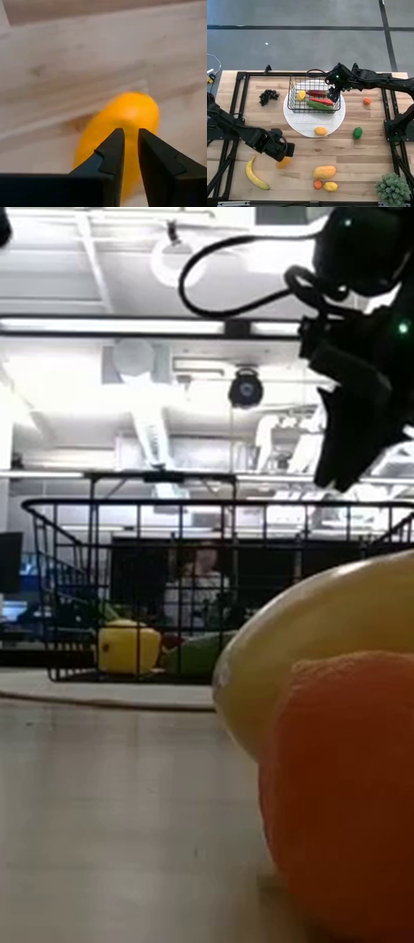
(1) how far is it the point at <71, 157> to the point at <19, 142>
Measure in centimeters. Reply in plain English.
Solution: The vector from the point at <71, 157> to the point at <19, 142> has a length of 5.1 cm.
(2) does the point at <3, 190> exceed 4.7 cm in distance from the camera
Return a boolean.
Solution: false
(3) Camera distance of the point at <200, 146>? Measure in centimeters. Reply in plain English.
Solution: The distance between the lens and the point at <200, 146> is 23.6 cm.
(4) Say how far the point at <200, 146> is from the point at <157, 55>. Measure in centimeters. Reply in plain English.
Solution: The vector from the point at <200, 146> to the point at <157, 55> has a length of 13.5 cm.
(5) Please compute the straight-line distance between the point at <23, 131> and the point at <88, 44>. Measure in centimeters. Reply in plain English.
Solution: Going straight from the point at <23, 131> to the point at <88, 44> covers 9.8 cm.
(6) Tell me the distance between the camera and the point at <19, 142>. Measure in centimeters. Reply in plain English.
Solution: The camera is separated from the point at <19, 142> by 17.4 cm.
